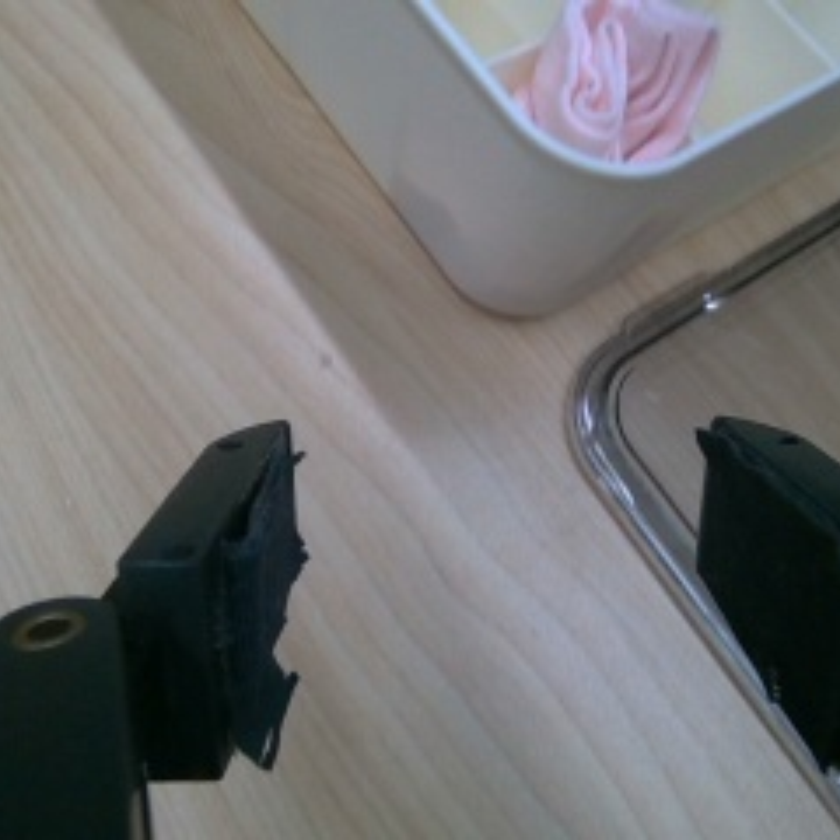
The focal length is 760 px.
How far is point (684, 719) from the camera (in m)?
0.195
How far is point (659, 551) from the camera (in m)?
0.210
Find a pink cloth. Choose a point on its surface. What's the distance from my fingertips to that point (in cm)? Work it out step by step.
Where the fingertips would meet: at (496, 464), depth: about 11.2 cm
Pink cloth: at (624, 82), depth: about 19.6 cm
Forward = object depth - fingertip depth = 19.6 - 11.2 = 8.4 cm
Right of the fingertips: about 4.0 cm
Down from the fingertips: about -9.4 cm
Straight-line distance = sqrt(forward^2 + right^2 + down^2) = sqrt(8.4^2 + 4.0^2 + (-9.4)^2) = 13.2 cm
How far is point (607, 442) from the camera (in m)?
0.219
